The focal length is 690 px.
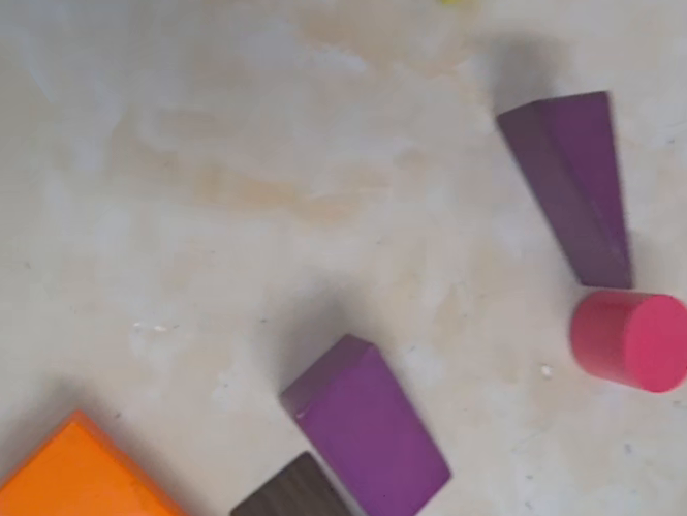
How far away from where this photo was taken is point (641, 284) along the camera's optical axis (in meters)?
0.246

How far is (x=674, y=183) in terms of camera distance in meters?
0.250

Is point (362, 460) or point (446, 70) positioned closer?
point (362, 460)

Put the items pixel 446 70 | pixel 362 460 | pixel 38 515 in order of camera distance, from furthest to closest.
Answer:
pixel 446 70 > pixel 362 460 > pixel 38 515

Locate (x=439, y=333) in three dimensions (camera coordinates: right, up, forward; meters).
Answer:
(0.033, -0.024, 0.226)

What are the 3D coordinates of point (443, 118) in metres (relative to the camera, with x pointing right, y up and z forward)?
(0.034, 0.042, 0.224)

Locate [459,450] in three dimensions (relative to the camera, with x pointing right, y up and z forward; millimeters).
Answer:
(39, -60, 228)

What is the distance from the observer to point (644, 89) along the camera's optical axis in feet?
0.806

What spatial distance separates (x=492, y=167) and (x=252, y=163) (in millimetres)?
80

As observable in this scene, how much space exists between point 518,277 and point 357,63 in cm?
8.5

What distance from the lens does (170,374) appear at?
20.3cm

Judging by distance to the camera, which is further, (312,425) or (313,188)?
(313,188)

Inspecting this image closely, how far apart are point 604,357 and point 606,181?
54 millimetres

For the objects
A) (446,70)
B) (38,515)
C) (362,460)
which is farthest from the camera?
(446,70)

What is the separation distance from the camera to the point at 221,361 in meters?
0.207

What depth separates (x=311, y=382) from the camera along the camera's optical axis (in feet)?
0.661

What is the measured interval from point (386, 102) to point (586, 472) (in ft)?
0.456

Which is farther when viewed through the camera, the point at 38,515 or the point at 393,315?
the point at 393,315

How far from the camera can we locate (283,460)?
213mm

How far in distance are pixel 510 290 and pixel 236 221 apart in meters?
0.094

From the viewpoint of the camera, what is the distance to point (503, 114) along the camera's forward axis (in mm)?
223

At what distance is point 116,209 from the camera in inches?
7.77

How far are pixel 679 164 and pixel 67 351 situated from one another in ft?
0.705
